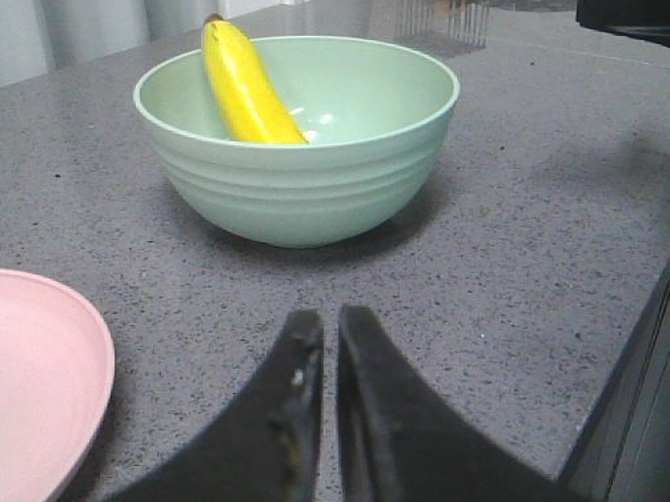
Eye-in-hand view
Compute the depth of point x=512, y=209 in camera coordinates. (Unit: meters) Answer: 0.458 m.
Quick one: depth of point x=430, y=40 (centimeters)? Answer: 79.7 cm.
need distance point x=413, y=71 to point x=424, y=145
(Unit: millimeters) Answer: 103 mm.
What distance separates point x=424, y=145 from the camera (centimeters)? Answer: 36.6 cm.
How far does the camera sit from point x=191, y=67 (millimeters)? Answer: 443 mm.
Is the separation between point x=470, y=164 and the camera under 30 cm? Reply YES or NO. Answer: NO.
